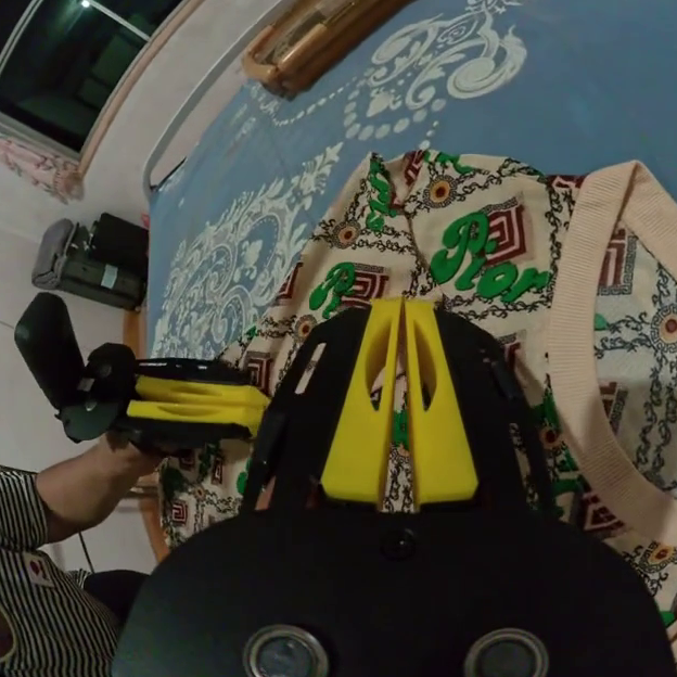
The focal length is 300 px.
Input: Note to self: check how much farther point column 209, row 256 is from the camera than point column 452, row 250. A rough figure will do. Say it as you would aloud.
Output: thirty-four centimetres
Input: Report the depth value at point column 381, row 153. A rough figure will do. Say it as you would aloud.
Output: thirty-three centimetres
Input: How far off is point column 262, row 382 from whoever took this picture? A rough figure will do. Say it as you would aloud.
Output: thirty-six centimetres
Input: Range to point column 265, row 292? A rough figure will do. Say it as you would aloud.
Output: forty-two centimetres
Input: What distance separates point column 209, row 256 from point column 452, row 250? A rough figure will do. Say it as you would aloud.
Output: fifty centimetres
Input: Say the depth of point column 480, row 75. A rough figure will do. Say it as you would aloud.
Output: twenty-five centimetres
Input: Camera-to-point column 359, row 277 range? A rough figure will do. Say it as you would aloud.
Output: twenty-nine centimetres
